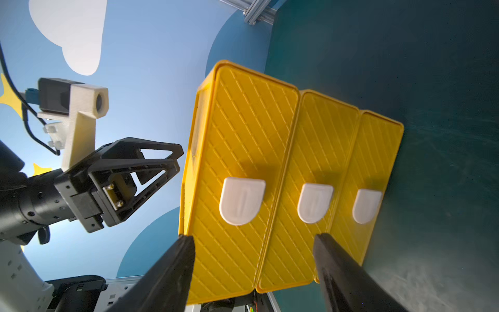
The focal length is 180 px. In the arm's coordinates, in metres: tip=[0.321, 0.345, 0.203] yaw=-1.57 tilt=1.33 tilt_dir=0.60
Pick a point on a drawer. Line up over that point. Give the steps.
Drawer: at (243, 129)
Spot straight below the gripper: (443, 249)
Offset right in the picture ≈ -0.012 m
Offset up in the picture ≈ 0.078 m
Picture right, in the arm's axes = (cos(yaw), sin(yaw)) = (cos(-1.57), sin(-1.57)) = (0.001, -1.000)
Picture up, in the arm's axes = (-sin(yaw), cos(yaw)) = (1.000, 0.001)
Move = offset right × picture right + offset up × picture up = -0.012 × (0.001, -1.000) + 0.078 × (1.000, 0.001) = (0.078, 0.012) m
Target = tip + move = (0.321, 0.345) + (0.078, 0.012) = (0.399, 0.357) m
Distance to move = √(0.078² + 0.012²) = 0.079 m
Lined up already (within 0.02 m)? 0.079 ≥ 0.02, so no
